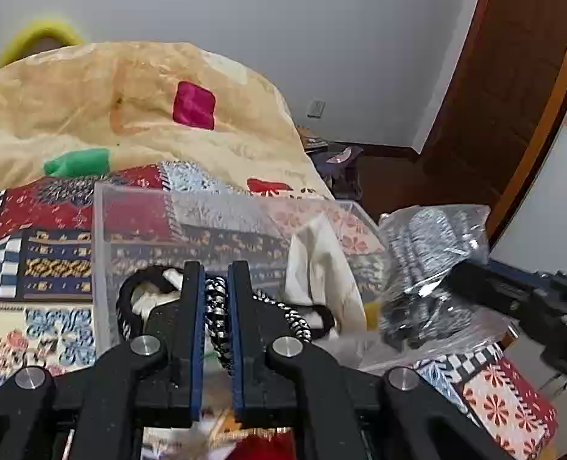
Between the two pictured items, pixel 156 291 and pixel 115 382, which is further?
pixel 156 291

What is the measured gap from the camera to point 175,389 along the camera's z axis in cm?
7.3

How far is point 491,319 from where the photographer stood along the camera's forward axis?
0.162m

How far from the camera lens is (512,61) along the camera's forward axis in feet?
5.345

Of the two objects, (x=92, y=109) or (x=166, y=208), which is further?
(x=92, y=109)

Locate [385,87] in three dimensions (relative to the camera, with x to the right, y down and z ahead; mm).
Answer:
(603, -777, 1962)

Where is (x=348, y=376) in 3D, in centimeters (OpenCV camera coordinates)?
(1.5, 3.3, 7.8)

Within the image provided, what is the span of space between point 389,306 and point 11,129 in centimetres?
61.9

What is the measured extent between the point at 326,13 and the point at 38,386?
178.1 cm

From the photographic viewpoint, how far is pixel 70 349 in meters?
0.224

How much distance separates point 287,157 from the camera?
0.735 metres

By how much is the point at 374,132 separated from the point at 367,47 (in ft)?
1.818

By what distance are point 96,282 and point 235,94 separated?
2.019ft

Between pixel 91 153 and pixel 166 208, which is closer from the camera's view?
pixel 166 208

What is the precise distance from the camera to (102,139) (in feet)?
1.792

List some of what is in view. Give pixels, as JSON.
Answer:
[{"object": "black-and-white braided cord", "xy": [218, 322]}, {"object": "black hair band", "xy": [135, 278]}, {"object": "clear plastic bin", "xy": [120, 223]}]

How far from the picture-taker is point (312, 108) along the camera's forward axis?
1840mm

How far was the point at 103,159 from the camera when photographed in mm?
460
